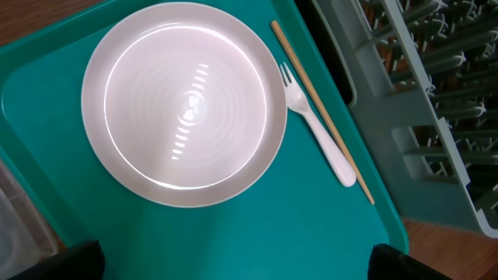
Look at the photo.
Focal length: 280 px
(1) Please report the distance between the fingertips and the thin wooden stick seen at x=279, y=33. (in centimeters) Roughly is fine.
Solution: 26 cm.
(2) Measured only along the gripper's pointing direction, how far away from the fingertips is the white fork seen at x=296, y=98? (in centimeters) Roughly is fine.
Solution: 22 cm.
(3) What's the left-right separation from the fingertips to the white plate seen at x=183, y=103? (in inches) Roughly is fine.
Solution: Left by 2 in.
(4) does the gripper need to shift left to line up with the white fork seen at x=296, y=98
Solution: No.
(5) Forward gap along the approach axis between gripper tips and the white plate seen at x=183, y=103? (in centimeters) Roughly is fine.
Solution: 19 cm.
